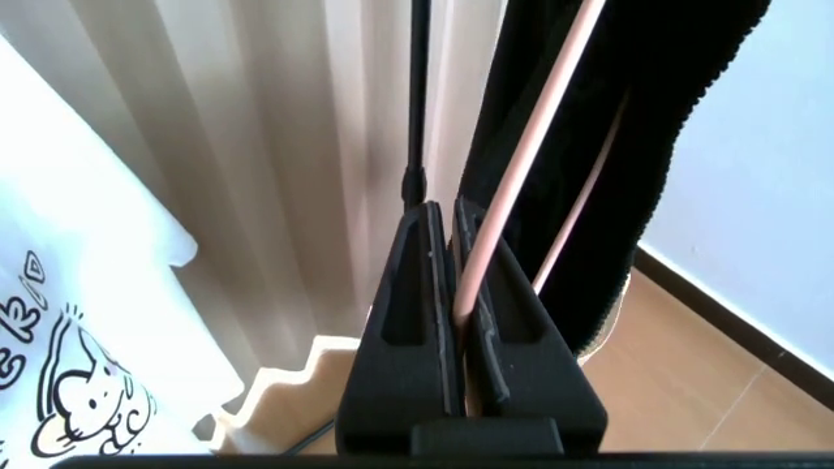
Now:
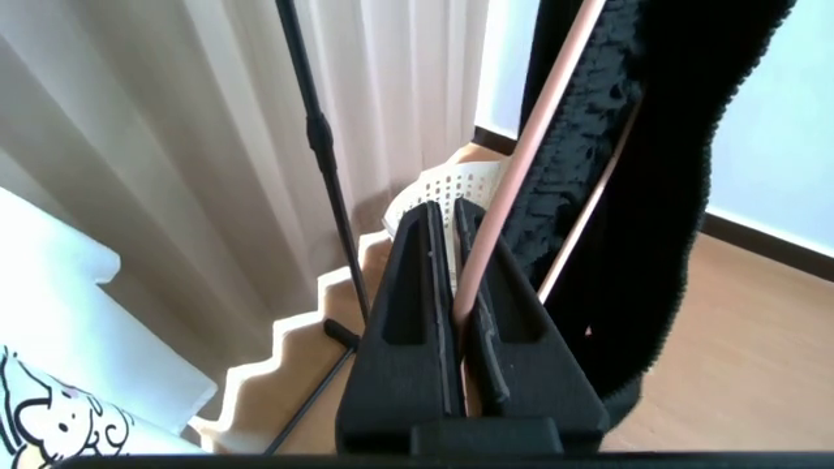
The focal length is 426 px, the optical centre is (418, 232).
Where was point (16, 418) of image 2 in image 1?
[55, 387]
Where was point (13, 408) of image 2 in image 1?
[56, 376]
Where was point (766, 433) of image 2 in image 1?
out of view
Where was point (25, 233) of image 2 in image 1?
[126, 208]
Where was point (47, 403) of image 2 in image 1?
[87, 376]
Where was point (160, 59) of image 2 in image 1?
[291, 77]
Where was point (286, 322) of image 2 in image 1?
[327, 340]
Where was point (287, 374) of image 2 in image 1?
[312, 391]
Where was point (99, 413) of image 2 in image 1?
[129, 396]
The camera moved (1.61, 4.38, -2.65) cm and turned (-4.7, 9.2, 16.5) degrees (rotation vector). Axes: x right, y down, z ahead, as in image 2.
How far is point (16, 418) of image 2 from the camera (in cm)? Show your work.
In image 1: (55, 387)
Lens distortion: too large to triangulate
Depth ≈ 36.2 cm
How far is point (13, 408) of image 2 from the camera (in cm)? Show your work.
In image 1: (56, 376)
Lens distortion: too large to triangulate
Depth ≈ 36.2 cm
